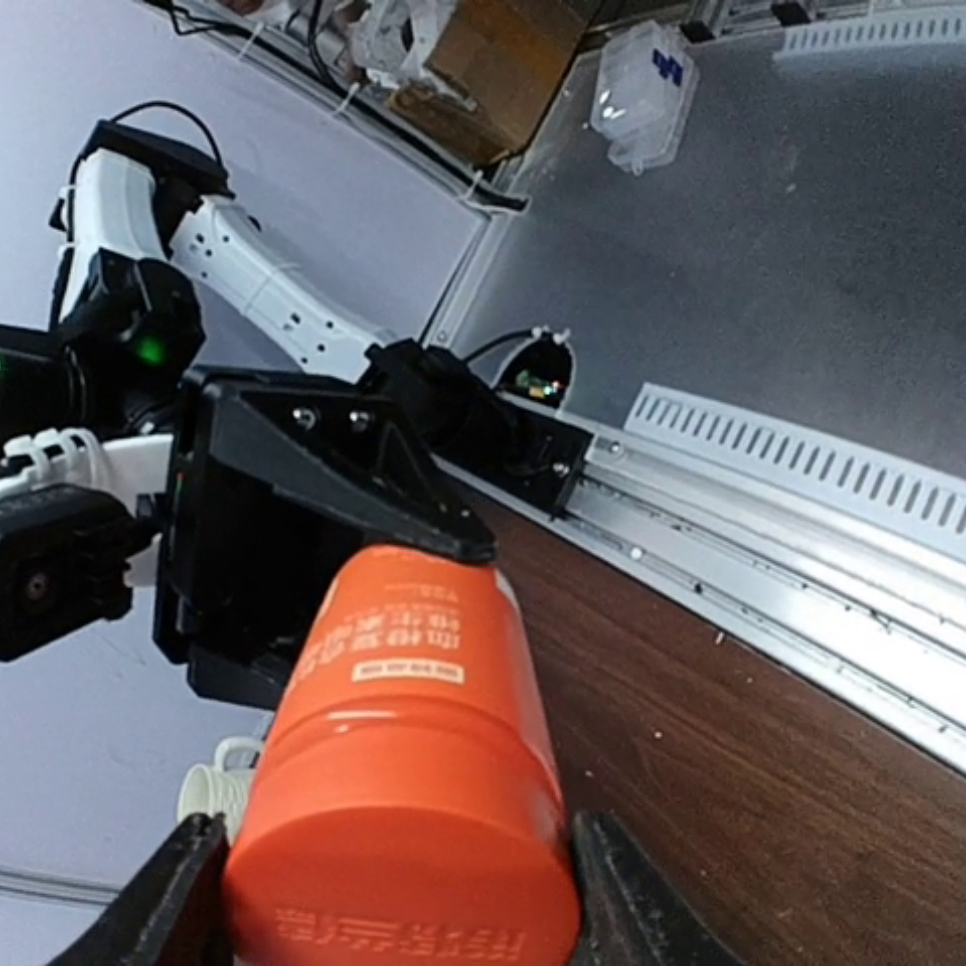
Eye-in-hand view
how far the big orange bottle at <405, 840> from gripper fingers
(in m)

Roughly 0.020 metres

